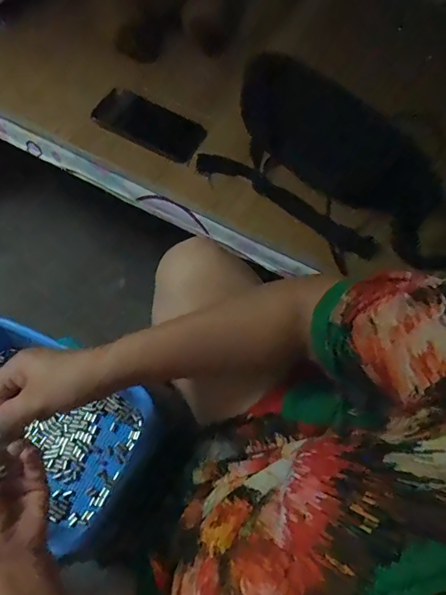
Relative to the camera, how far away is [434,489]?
0.212 meters

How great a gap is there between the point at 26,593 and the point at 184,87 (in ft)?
2.518

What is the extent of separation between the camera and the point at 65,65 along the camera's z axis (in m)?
0.805

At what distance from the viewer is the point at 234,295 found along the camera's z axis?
429 millimetres

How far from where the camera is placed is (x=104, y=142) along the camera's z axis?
0.896m

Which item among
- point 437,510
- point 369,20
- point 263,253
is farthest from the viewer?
point 263,253

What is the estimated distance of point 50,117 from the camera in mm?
879

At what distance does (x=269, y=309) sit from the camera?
1.389ft

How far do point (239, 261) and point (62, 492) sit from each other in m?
0.371

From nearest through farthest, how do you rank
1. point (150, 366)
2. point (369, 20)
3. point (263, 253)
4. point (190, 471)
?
point (369, 20)
point (150, 366)
point (190, 471)
point (263, 253)

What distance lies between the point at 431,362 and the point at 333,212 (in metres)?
0.380

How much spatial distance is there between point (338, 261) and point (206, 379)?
243 mm

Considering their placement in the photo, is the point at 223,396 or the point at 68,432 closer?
the point at 223,396

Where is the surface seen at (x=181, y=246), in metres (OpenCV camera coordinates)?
(-0.051, -0.063, 0.505)

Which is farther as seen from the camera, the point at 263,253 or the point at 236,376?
the point at 263,253

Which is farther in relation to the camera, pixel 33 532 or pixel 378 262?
pixel 378 262

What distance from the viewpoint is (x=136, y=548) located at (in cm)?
46.0

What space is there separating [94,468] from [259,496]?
249mm

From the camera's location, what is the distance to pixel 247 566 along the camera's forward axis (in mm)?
329

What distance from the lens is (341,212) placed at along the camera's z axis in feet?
1.990

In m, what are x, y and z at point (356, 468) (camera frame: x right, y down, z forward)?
(0.087, 0.112, 0.269)

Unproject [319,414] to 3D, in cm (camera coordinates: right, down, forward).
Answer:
(10.4, 12.6, 44.3)

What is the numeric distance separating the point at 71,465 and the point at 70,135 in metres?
0.694
